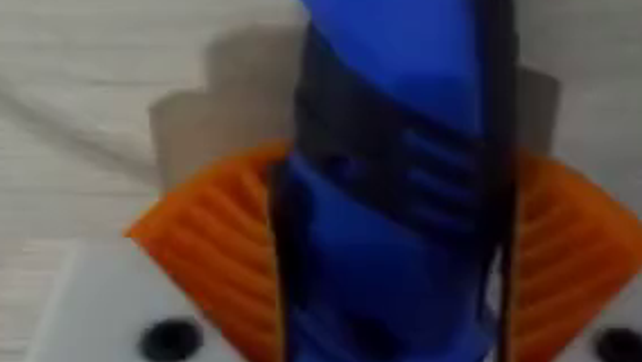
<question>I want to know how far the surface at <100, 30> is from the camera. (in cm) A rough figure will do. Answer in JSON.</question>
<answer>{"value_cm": 18}</answer>
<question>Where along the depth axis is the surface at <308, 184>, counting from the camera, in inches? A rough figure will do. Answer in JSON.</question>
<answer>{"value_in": 7}</answer>
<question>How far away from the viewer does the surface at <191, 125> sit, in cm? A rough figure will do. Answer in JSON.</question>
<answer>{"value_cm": 20}</answer>
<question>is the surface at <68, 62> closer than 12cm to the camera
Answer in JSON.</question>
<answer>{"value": false}</answer>
